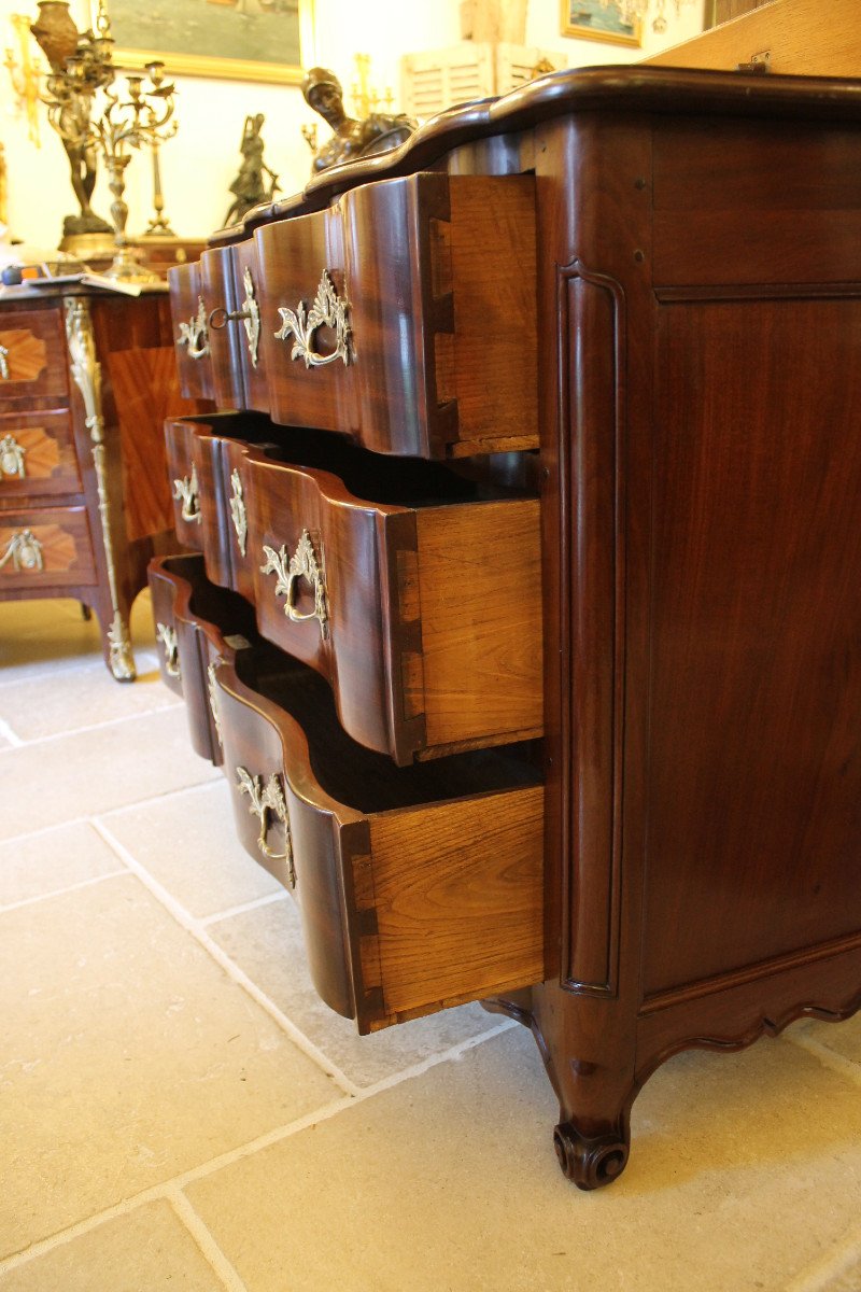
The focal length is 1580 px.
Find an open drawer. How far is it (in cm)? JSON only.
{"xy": [367, 823], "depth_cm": 163.7}
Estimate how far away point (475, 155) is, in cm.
160.6
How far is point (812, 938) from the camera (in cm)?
183.1
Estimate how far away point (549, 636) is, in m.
1.65
